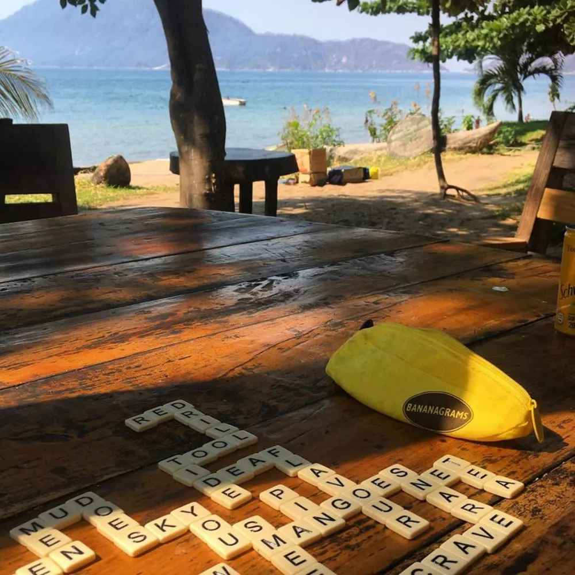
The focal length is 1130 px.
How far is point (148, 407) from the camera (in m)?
0.899
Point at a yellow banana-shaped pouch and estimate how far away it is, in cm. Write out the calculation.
Location: (432, 384)
Edges: (337, 350), (541, 424)
Apparent span = sqrt((541 - 337)^2 + (424 - 350)^2) = 217 px
Actual span ≈ 17.0 cm
Distance = focal length * actual span / apparent span = 1130 * 17.0 / 217 = 88.5 cm
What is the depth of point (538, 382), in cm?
91.7
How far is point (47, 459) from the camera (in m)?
0.872
